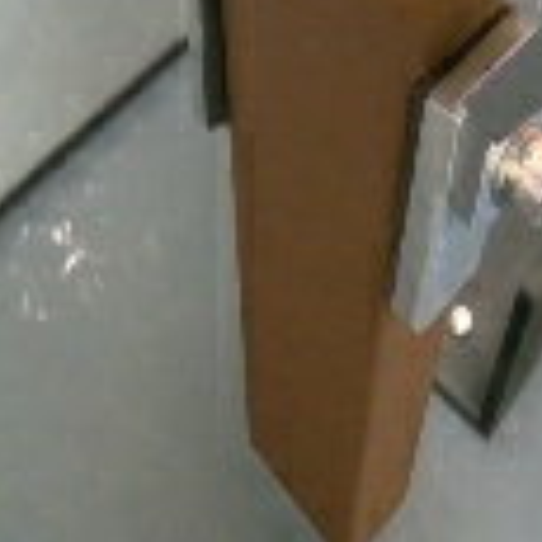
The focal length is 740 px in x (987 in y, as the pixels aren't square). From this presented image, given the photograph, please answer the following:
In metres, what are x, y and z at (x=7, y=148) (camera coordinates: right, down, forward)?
(-0.127, -0.044, 0.358)

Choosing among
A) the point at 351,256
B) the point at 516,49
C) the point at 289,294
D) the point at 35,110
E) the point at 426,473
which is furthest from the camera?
the point at 35,110

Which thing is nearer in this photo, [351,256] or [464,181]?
[464,181]

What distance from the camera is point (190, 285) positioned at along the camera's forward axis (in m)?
0.342

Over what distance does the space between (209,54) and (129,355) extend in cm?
19.1

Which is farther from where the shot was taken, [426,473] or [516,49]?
[426,473]

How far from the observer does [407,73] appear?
0.367ft

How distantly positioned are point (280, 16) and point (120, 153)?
262mm

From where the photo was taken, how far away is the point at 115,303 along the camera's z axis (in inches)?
13.29

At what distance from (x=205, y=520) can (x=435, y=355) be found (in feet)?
0.454

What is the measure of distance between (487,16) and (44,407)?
0.247 metres

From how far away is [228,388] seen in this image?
0.316m

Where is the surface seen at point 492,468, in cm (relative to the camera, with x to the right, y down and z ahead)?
(9.0, 6.0, 29.5)

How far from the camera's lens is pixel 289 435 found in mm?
211

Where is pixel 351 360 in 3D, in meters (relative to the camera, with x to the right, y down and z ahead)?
(0.018, 0.015, 0.165)

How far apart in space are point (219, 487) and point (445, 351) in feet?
0.344

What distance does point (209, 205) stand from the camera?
364 millimetres

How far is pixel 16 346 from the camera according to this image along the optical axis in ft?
1.074

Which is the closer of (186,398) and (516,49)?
(516,49)

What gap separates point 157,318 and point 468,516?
14.8 cm

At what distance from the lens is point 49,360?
12.76 inches

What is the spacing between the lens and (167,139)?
385mm

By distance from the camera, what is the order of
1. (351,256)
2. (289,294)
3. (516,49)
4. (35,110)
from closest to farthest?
(516,49) → (351,256) → (289,294) → (35,110)
